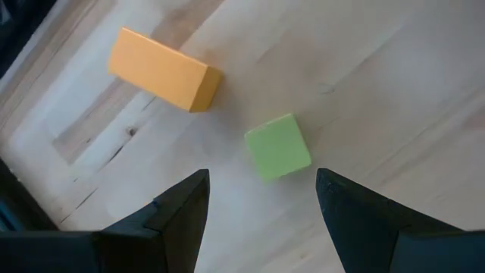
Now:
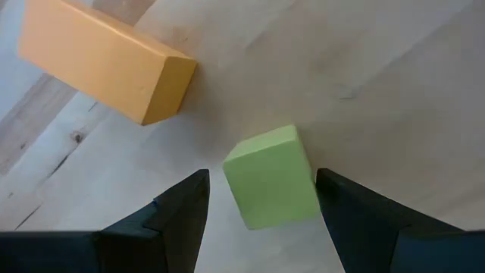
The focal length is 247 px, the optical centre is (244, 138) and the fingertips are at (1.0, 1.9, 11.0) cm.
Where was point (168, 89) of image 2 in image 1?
[206, 89]
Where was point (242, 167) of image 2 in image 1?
[257, 141]
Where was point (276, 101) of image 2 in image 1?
[278, 96]
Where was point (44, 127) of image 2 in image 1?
[106, 125]
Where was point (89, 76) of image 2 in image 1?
[155, 80]
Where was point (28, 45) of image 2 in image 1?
[116, 62]
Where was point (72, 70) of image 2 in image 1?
[144, 77]
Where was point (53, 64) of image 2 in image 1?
[132, 74]
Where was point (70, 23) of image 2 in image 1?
[144, 47]
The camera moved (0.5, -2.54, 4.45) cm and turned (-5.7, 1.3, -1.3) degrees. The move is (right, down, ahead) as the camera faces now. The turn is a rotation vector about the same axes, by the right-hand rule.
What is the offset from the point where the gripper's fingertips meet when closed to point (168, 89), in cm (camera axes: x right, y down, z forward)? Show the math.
Same point in image 1: (206, 89)
Lens distortion: small
With the camera's turn undone = (206, 89) rotated by (5.7, -1.3, 1.3) degrees = (201, 62)
Shift in x = 201 − 168 = 33 px
Pixels from centre = 201 − 244 = -43 px
Depth = (focal length × move right − pixels from centre × move ahead) / shift = (247 × 0.5 − (-43) × 4.45) / 33 = (123.5 − (-191.35)) / 33 = 314.85 / 33 = 9.5 cm
Right of the camera = (x − centre x) × depth / focal length = (168 − 244) × 9.5 / 247 = -2.9 cm
Down from the camera = (y − centre y) × depth / focal length = (89 − 138) × 9.5 / 247 = -1.9 cm
Offset = (right, down, depth) − fingertips = (-2.9, -1.9, 9.5) − (1.0, 1.9, 11.0) = (-3.9, -3.8, -1.5) cm
Between the fingers? no
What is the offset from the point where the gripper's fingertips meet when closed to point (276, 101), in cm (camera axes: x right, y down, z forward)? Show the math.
Same point in image 1: (278, 96)
Lens distortion: small
With the camera's turn undone = (278, 96) rotated by (5.7, -1.3, 1.3) degrees = (274, 71)
Shift in y = 71 − 101 = -30 px
Pixels from centre = 71 − 138 = -67 px
Depth = (focal length × move down − pixels from centre × move ahead) / shift = (247 × (-2.54) − (-67) × 4.45) / (-30) = (-627.38 − (-298.15)) / (-30) = -329.23 / (-30) = 11.0 cm
Right of the camera = (x − centre x) × depth / focal length = (276 − 244) × 11.0 / 247 = 1.4 cm
Down from the camera = (y − centre y) × depth / focal length = (101 − 138) × 11.0 / 247 = -1.6 cm
Offset = (right, down, depth) − fingertips = (1.4, -1.6, 11.0) − (1.0, 1.9, 11.0) = (0.4, -3.5, 0.0) cm
Between the fingers? no
